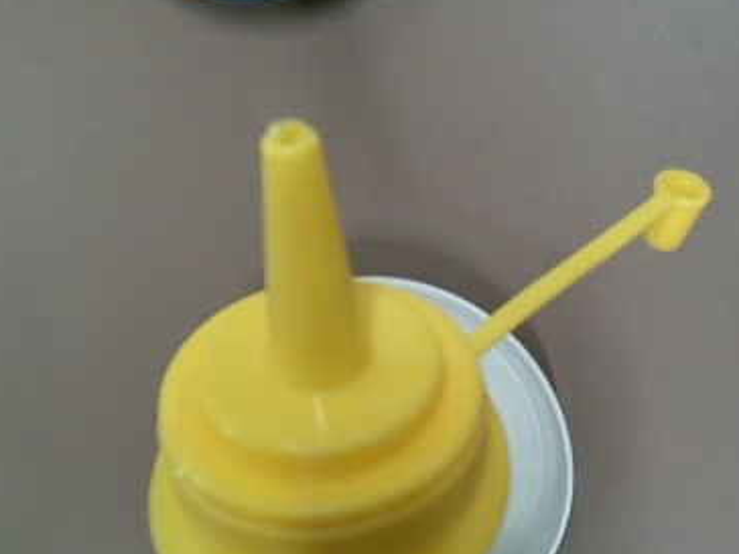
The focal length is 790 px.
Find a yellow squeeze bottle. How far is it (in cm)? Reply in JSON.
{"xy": [319, 483], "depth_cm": 8.3}
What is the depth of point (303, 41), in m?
0.41
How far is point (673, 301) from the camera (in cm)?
38.5
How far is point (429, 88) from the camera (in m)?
0.40
